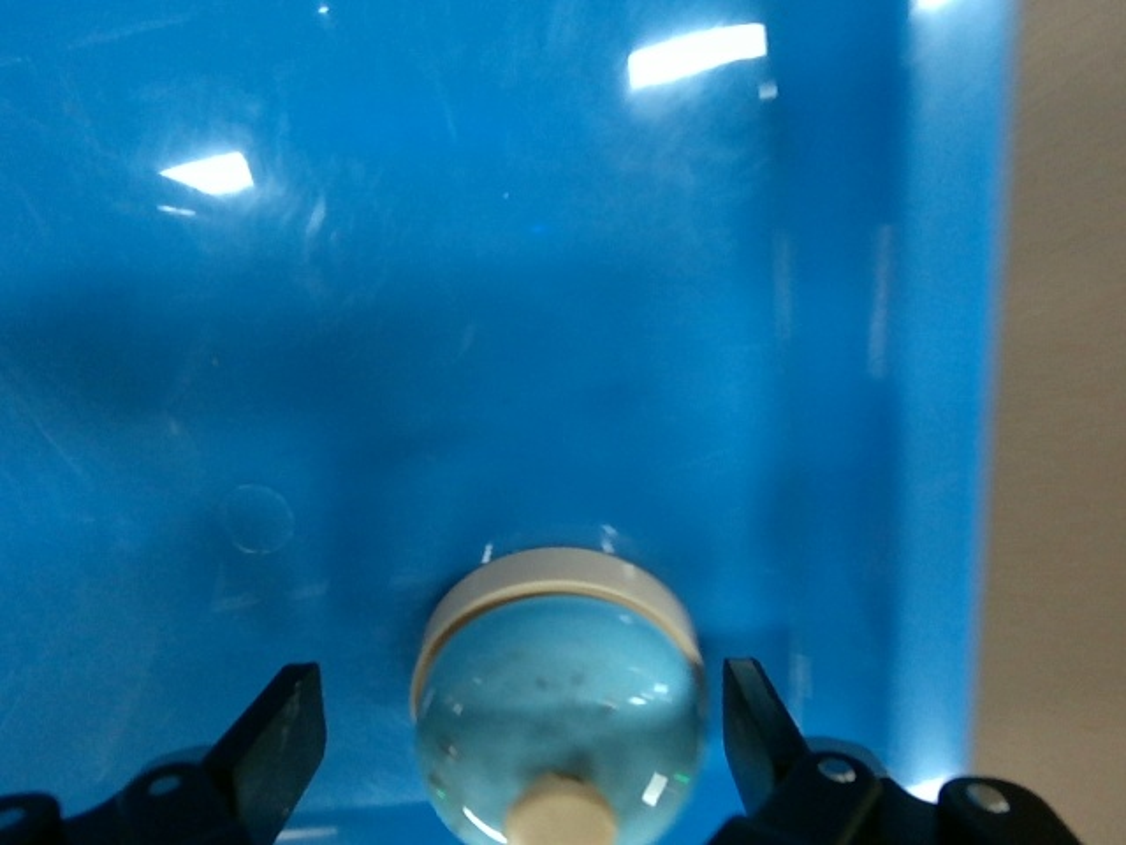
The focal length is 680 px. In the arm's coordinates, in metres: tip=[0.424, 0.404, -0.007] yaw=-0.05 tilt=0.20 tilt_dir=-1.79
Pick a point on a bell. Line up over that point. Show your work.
Bell: pixel (558, 678)
Where the gripper would land: (522, 673)
Error right in the image: about 0.011 m
Error up in the image: about 0.023 m
Image right, in the arm's axes = (cos(yaw), sin(yaw)) = (cos(-0.05), sin(-0.05)) = (0.999, -0.050)
Image up, in the arm's axes = (-sin(yaw), cos(yaw)) = (0.050, 0.999)
Move = error right * image right + error up * image up = 0.011 * (0.999, -0.050) + 0.023 * (0.050, 0.999) = (0.012, 0.022) m
Goal = tip + move = (0.424, 0.404) + (0.012, 0.022) = (0.436, 0.426) m
Distance to move = sqrt(0.012^2 + 0.022^2) = 0.025 m
Lined up to begin with (within 0.02 m)? 0.025 >= 0.02, so no
